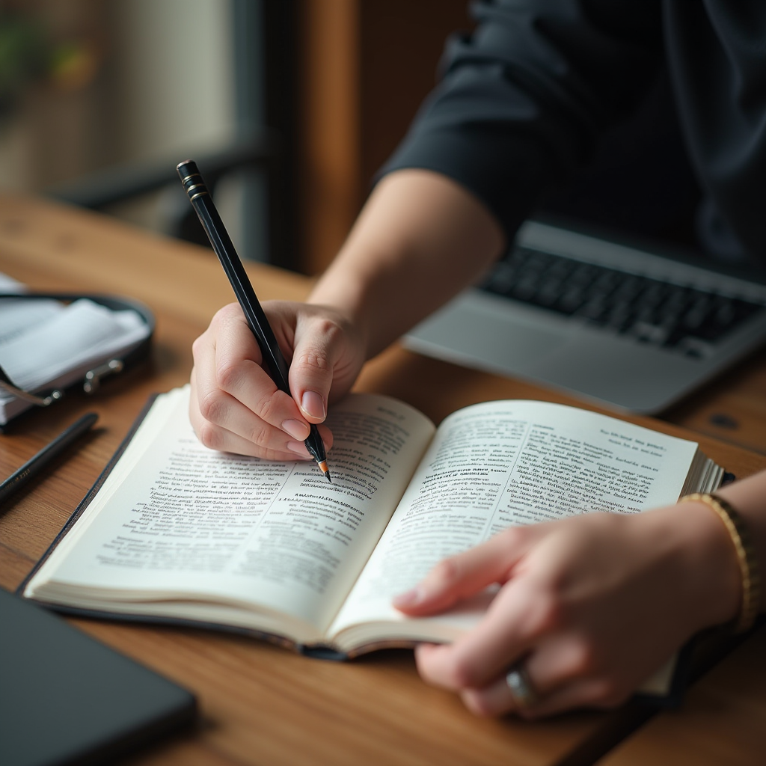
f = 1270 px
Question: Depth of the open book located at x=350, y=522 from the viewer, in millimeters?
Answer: 545

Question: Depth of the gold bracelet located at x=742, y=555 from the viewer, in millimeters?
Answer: 495

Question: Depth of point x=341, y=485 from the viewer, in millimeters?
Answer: 568

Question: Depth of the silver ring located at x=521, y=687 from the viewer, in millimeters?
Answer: 464

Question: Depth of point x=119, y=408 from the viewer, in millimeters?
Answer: 677

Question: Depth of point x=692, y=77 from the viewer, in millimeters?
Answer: 737

